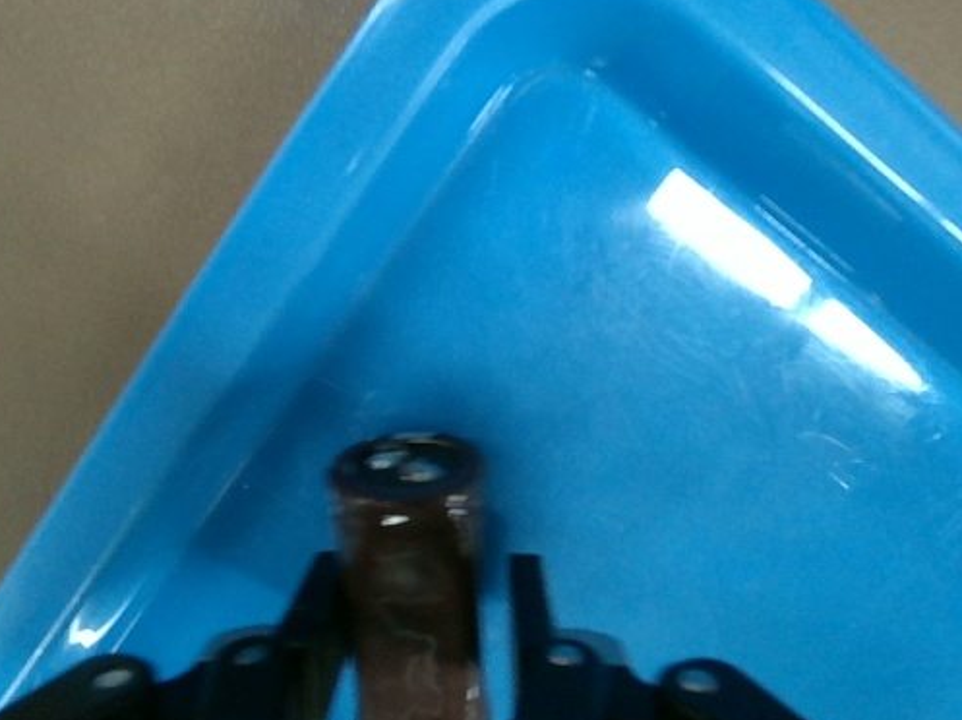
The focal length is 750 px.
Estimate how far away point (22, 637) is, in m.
0.131
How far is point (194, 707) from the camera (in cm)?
10.9
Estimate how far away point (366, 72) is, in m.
0.106
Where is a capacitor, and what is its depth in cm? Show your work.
Location: (411, 612)
Edge pixels: (351, 605), (477, 602)
Size in the image = √((477 − 351)² + (605 − 602)²) = 126 px
Physical size ≈ 2.3 cm
Distance = focal length × physical size ÷ size in the image = 750 × 2.3 ÷ 126 = 13.7 cm
